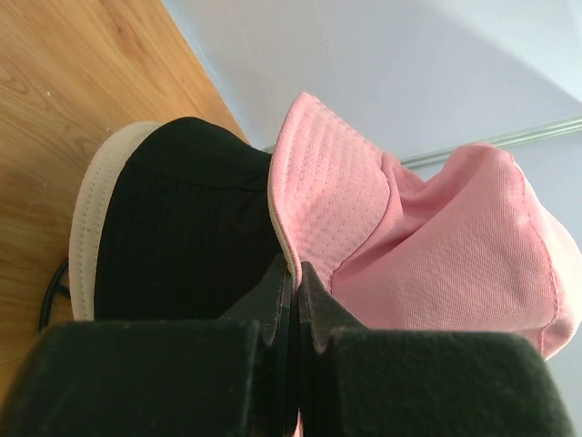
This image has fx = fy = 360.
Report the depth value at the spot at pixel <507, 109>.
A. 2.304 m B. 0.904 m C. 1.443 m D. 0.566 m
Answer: B
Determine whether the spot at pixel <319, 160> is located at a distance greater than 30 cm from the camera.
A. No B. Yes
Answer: A
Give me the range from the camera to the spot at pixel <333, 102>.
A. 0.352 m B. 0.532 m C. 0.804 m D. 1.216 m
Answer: C
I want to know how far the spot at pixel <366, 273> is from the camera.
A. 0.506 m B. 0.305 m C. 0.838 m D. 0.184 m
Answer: D
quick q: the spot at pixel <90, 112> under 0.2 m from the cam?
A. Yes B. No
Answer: B
